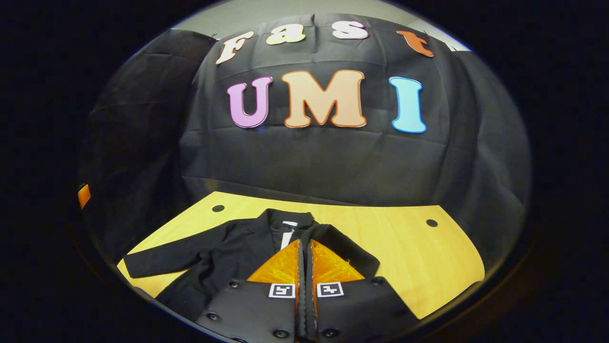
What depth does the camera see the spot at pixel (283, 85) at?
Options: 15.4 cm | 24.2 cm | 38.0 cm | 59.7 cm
59.7 cm

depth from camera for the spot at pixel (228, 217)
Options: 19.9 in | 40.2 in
19.9 in

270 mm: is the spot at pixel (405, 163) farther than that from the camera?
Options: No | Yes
Yes

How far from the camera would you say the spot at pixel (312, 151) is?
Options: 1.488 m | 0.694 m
0.694 m

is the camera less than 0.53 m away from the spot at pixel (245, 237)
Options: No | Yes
Yes

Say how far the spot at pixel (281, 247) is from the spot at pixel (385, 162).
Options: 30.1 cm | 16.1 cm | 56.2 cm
56.2 cm

